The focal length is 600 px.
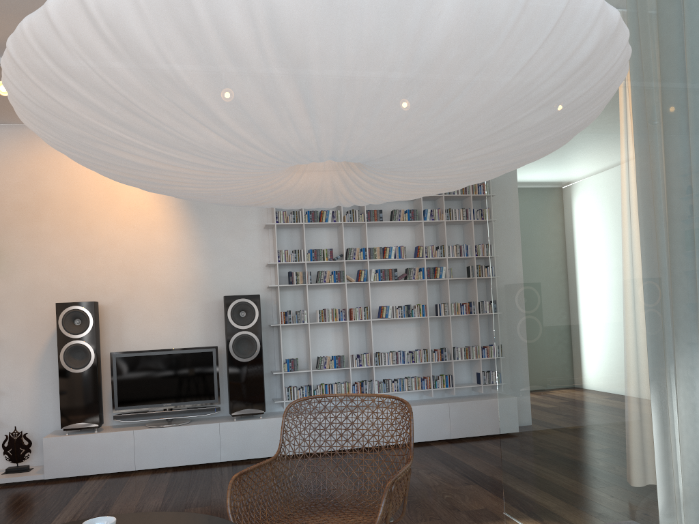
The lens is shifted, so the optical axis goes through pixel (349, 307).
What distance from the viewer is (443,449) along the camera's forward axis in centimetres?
485

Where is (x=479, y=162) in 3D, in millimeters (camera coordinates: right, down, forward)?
(320, -357, 1488)

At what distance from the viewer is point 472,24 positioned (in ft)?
3.18

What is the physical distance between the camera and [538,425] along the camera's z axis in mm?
2848

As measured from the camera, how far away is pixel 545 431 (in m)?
2.79

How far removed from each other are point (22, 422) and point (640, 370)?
4.53 metres

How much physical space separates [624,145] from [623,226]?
29cm

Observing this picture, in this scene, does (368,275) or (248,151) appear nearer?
(248,151)

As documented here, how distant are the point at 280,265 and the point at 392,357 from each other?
4.10 ft

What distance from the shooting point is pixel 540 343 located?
280cm

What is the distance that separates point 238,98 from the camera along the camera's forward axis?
1065mm

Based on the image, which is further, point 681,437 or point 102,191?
point 102,191

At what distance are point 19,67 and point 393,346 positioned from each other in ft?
14.8

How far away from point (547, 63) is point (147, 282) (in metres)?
4.42

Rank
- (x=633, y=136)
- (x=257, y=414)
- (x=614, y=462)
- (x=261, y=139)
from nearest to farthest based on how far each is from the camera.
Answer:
(x=261, y=139) → (x=633, y=136) → (x=614, y=462) → (x=257, y=414)

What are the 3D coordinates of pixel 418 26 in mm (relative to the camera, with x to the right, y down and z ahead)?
(107, -441, 946)

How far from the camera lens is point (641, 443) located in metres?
2.16

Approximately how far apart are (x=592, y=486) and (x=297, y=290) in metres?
3.29

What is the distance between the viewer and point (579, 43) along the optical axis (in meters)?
1.09

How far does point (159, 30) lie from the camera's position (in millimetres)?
949

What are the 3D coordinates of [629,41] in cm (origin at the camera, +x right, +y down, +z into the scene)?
(98, -93, 212)

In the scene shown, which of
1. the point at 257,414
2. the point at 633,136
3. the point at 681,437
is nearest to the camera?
the point at 681,437

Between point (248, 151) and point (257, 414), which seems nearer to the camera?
point (248, 151)
